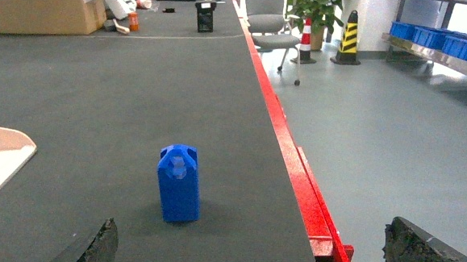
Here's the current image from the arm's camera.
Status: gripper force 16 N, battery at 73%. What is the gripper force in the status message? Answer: 16 N
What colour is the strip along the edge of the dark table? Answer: The strip along the table's edge is red.
How much do the fingers need to go left or right to get in line with the standing blue block at (179, 184)? Answer: left: 5.7 cm
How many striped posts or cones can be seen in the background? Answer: Two
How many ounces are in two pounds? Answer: 32 ounces
How much more forward travel do the fingers need to be level with the standing blue block at (179, 184)? Answer: about 23.0 cm
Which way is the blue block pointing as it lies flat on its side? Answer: It isn't lying flat; it's standing upright.
